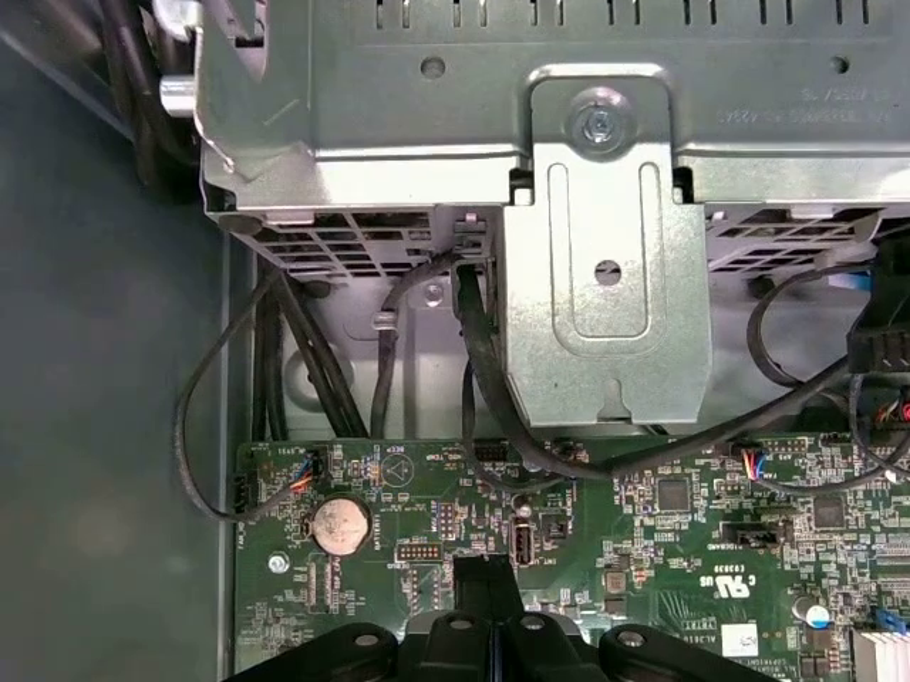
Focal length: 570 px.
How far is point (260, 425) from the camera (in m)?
0.221
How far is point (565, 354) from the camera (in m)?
0.131
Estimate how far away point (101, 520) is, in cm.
13.5
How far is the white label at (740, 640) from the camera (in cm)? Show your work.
True size ~ 1.3 cm
Edge pixels: (721, 640), (757, 640)
Apparent size = 757 - 721 = 36 px
Distance from the camera = focal length * true size / apparent size = 570 * 1.3 / 36 = 20.6 cm
